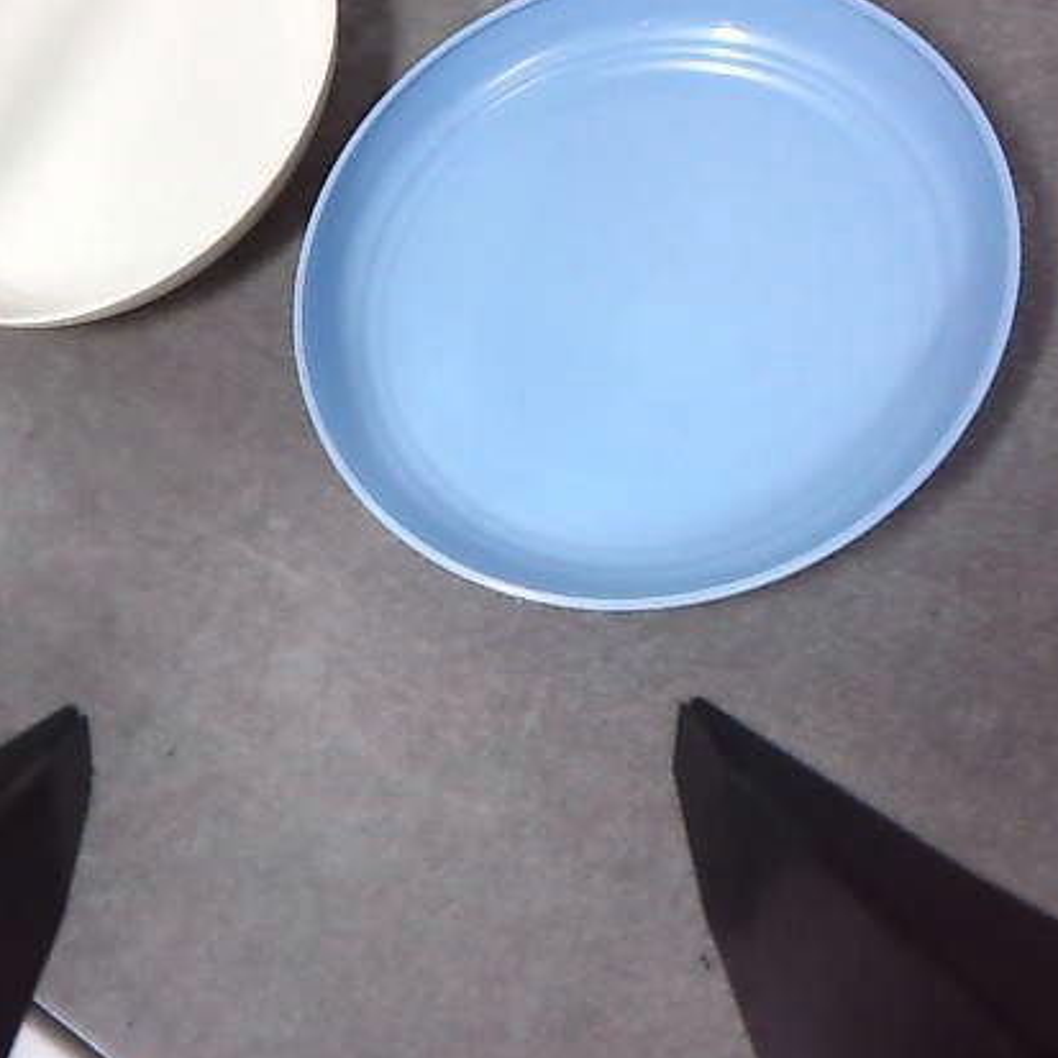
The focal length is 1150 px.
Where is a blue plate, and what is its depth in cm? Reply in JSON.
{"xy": [659, 270], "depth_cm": 34.2}
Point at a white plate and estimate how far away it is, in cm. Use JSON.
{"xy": [90, 96], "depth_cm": 43.8}
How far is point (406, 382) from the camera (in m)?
0.356
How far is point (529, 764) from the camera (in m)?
0.317
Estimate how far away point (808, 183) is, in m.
0.334
